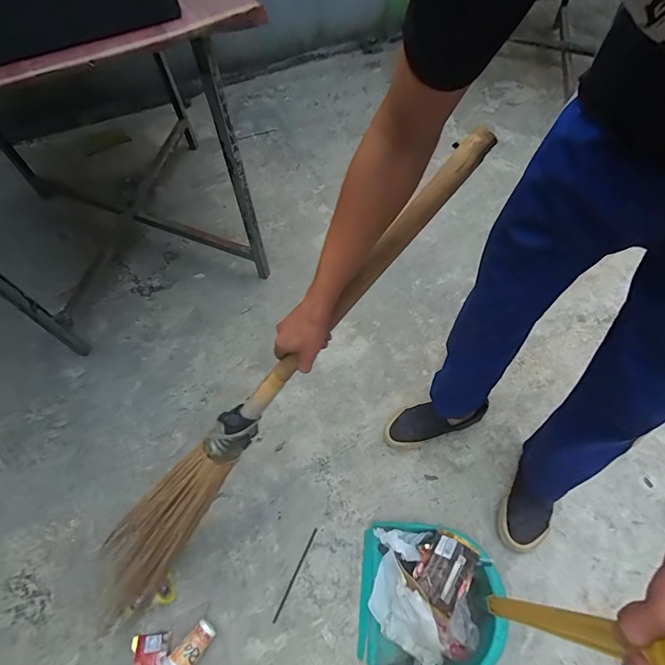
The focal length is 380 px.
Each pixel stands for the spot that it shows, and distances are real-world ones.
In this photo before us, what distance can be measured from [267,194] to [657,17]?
1432mm

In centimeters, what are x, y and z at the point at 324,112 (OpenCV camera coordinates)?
(-3.7, -102.2, 177.0)

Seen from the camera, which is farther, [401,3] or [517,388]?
[401,3]

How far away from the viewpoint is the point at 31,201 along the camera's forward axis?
4.828 ft

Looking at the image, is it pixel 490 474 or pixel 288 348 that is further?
pixel 490 474

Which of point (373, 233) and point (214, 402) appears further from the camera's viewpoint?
point (214, 402)

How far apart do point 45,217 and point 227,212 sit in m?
0.727

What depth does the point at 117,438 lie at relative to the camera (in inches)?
41.30

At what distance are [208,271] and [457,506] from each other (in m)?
1.064

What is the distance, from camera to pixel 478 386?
2.627 ft

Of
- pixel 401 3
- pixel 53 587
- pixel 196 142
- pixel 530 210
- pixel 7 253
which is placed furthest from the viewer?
pixel 401 3

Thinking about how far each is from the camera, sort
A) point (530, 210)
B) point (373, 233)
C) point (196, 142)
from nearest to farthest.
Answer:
1. point (373, 233)
2. point (530, 210)
3. point (196, 142)

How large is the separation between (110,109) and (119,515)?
193.7 cm

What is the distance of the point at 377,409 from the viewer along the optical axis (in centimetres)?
103.7

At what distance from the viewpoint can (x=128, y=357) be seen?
1187mm

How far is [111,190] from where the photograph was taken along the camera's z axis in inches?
61.74

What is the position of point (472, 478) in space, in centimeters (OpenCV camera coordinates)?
(34.7, 36.3, 94.6)

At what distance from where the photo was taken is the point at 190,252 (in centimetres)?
139.5

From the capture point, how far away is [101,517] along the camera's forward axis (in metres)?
0.941

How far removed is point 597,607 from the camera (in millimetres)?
805

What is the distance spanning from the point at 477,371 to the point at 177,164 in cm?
143.4

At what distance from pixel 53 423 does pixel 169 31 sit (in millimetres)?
1033

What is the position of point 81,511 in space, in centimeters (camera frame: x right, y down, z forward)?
(-63.0, 44.8, 95.4)
